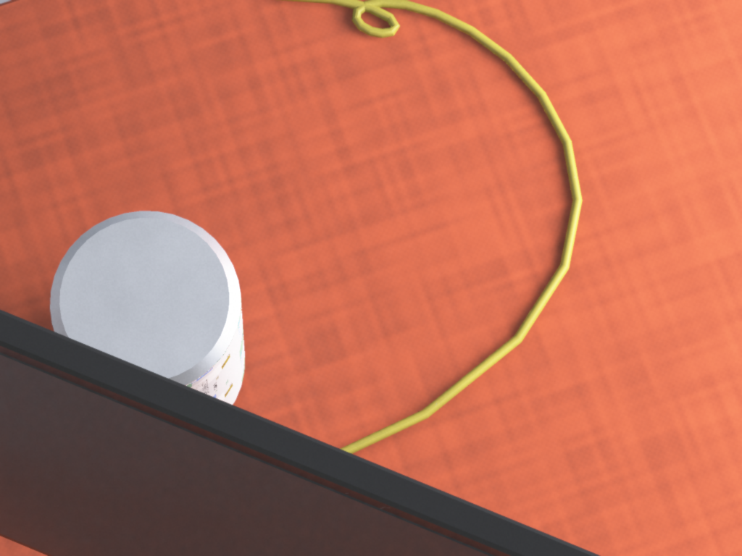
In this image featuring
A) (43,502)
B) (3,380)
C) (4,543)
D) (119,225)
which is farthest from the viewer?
(4,543)

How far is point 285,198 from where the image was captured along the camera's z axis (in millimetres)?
1152

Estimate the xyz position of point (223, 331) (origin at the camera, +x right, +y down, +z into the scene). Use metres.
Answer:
(-0.057, 0.021, 1.022)

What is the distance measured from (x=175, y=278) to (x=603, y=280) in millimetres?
213

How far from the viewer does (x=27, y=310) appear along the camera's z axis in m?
1.14

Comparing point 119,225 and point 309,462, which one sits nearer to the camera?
point 309,462

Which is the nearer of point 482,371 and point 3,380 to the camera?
point 3,380

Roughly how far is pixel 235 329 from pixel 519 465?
16.3 cm

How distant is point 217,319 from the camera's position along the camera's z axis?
1023mm

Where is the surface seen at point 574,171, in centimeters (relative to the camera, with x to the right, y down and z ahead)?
(8.9, -4.7, 115.5)

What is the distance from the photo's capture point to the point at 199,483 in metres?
0.68

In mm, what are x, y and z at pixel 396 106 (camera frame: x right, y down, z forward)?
(11, -76, 1165)

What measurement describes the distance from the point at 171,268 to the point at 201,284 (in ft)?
0.04

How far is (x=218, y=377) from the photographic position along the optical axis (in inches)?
41.27

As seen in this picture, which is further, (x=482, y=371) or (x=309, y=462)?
(x=482, y=371)

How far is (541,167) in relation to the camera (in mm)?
1159

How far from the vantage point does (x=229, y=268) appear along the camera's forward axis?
103.1 cm

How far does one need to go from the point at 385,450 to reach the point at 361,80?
167 mm

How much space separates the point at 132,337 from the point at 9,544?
0.454ft

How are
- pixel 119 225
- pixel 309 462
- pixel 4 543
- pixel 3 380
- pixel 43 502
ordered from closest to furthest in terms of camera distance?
pixel 309 462
pixel 3 380
pixel 43 502
pixel 119 225
pixel 4 543

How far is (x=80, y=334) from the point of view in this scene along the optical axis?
3.347 ft

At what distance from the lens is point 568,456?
3.693 ft

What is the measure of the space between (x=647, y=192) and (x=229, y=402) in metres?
0.21
